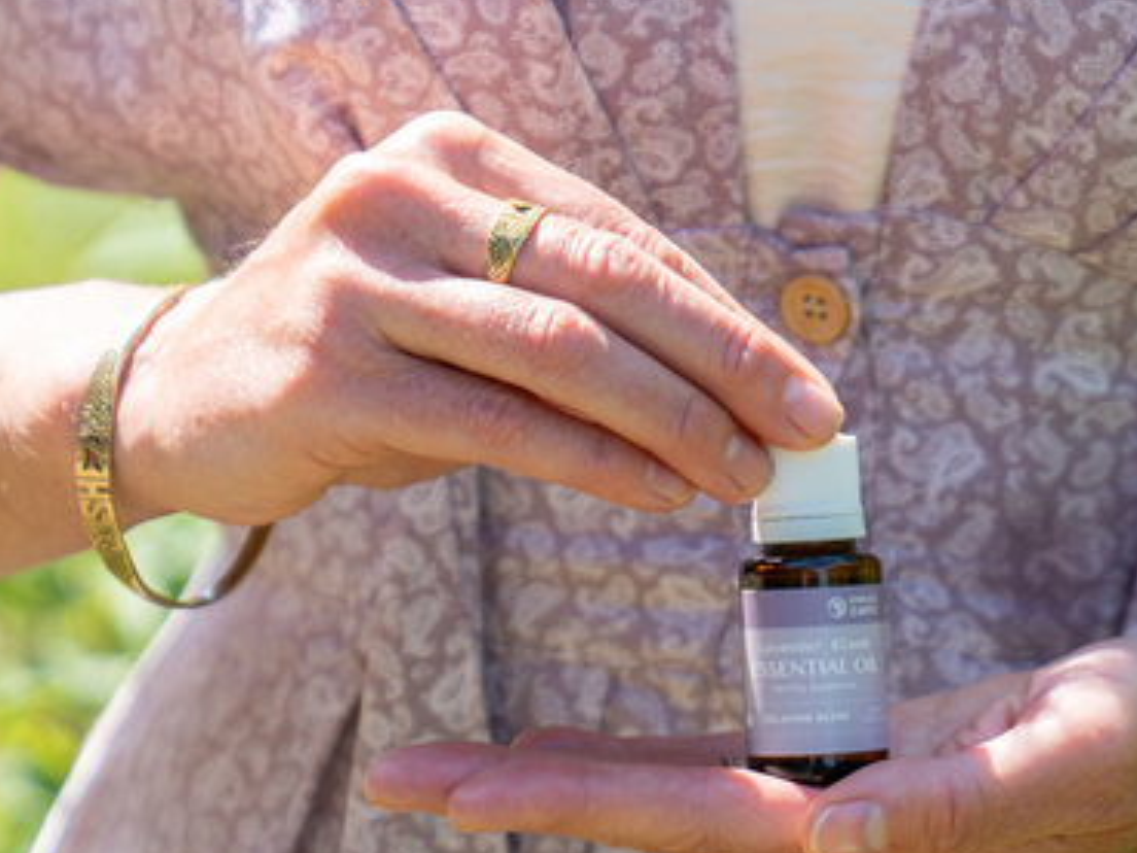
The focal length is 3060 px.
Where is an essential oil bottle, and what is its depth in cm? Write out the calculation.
Position in the image: (814, 622)
Edge pixels: (811, 452), (814, 783)
Apparent size = √((814 − 811)² + (783 − 452)²) = 331 px
Actual size ≈ 6.6 cm
Distance = focal length × actual size ÷ apparent size = 3060 × 6.6 ÷ 331 = 61.0 cm
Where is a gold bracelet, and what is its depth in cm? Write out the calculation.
Position in the image: (103, 474)
Edge pixels: (106, 353), (168, 607)
Apparent size = √((168 − 106)² + (607 − 353)²) = 261 px
Actual size ≈ 5.1 cm
Distance = focal length × actual size ÷ apparent size = 3060 × 5.1 ÷ 261 = 59.8 cm
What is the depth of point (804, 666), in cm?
60.5
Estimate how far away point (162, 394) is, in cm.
58.4
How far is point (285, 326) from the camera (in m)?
0.562
